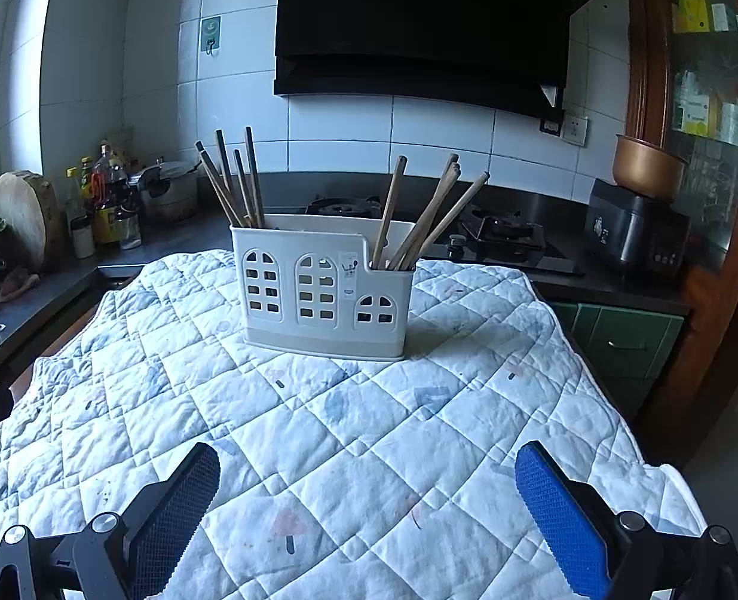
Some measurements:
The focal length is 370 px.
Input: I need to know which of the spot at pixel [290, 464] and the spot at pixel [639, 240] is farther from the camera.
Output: The spot at pixel [639, 240], it's more distant.
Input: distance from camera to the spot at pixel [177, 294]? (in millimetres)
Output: Looks like 540 millimetres.
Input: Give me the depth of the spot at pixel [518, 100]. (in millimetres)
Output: That's 964 millimetres.
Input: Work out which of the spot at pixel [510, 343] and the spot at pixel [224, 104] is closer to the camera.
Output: Going with the spot at pixel [510, 343].
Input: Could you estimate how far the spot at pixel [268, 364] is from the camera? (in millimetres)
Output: Roughly 389 millimetres.
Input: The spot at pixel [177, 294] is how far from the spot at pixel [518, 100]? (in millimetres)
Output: Looks like 1076 millimetres.
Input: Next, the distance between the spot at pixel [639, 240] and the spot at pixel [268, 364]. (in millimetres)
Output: Around 906 millimetres, point to point.
